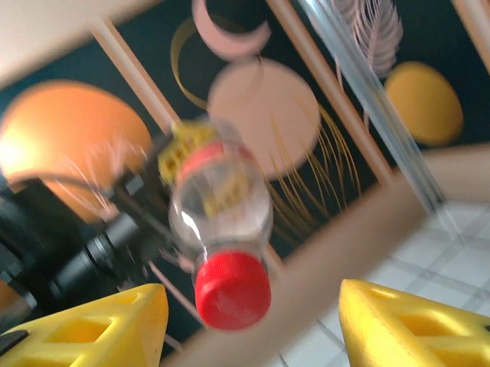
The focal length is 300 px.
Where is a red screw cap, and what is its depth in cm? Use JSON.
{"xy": [232, 282], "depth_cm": 11.0}
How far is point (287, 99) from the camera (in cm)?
67.2
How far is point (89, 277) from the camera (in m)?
0.26
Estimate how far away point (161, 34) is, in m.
0.60
